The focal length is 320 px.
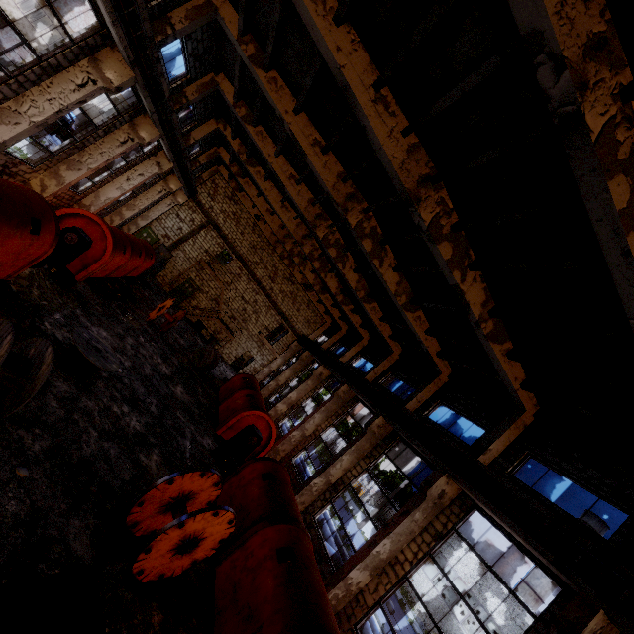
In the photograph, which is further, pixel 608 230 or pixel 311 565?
pixel 311 565

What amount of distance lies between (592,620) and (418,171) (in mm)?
10589

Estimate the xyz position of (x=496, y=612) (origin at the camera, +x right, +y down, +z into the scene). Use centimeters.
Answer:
(1462, 2405, 2578)

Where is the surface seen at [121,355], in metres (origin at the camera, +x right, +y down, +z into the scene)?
(-7.26, 1.41, 11.76)

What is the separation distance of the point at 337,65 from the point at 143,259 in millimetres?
15411

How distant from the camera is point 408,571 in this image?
9719 millimetres

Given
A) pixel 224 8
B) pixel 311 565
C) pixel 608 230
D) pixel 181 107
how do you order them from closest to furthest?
pixel 608 230 → pixel 311 565 → pixel 224 8 → pixel 181 107

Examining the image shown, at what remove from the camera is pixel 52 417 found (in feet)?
22.3

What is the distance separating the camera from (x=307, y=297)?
31844mm

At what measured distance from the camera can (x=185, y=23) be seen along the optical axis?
10633 mm

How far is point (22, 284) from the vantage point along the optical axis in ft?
29.9

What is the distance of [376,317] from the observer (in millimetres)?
19062

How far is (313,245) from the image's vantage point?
72.1 ft

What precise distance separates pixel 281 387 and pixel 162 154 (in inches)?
732

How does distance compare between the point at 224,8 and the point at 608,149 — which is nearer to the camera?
the point at 608,149

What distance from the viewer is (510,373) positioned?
10719 mm

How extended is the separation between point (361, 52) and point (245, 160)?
45.0 feet

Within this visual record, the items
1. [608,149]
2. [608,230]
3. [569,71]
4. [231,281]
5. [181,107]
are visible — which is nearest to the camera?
[569,71]

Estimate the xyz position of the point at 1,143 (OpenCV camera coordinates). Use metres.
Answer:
(-9.65, -5.32, 9.70)

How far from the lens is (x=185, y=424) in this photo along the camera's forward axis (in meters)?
12.5

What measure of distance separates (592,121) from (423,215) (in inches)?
179

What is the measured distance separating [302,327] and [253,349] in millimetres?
5345

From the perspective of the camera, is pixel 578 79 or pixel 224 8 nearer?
pixel 578 79
